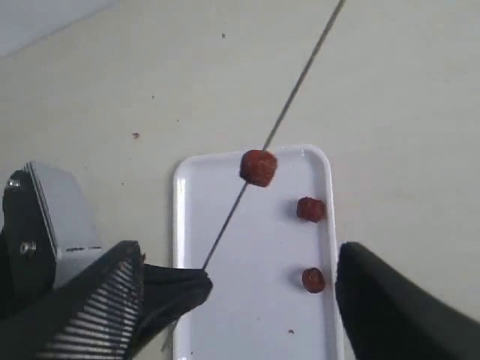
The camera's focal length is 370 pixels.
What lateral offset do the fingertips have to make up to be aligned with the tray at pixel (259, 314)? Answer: 0.025 m right
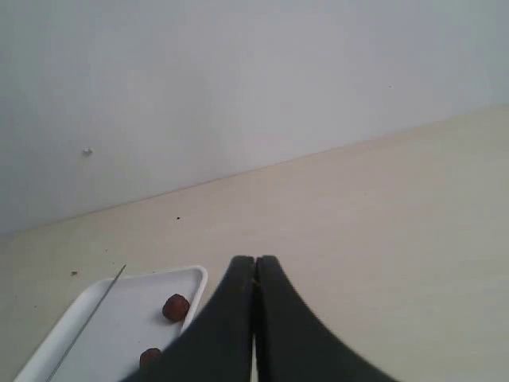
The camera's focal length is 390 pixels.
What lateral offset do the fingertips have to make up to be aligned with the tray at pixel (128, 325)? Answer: 0.137 m left
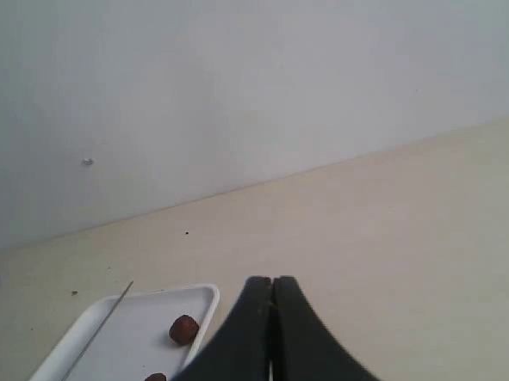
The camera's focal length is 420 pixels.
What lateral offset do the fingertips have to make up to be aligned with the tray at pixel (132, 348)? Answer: 0.140 m left
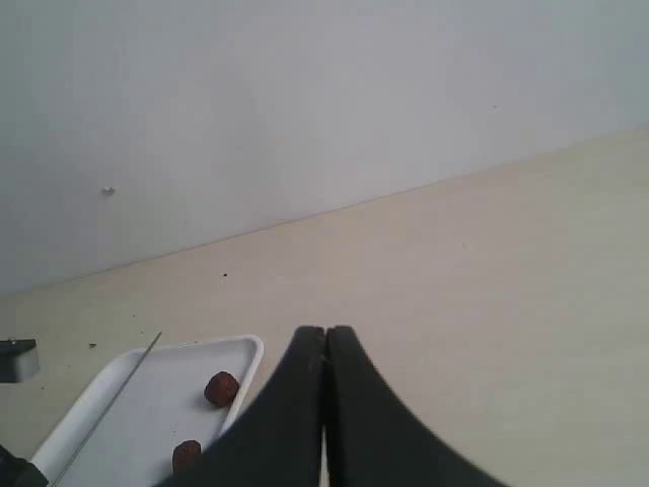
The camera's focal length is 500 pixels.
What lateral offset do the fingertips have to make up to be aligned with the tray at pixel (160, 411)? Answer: 0.140 m left
